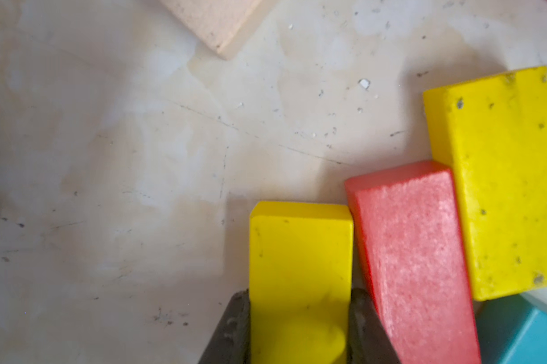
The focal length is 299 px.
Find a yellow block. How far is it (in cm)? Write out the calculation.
Pixel: (301, 255)
Endpoints: (250, 309), (348, 311)
Apparent span = √((348 − 250)² + (311 − 309)²) = 98 px
Actual span ≈ 2.8 cm
Distance = focal length × actual span ÷ apparent span = 299 × 2.8 ÷ 98 = 8.5 cm
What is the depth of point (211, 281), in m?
0.101
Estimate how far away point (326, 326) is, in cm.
8.6
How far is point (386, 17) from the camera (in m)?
0.094
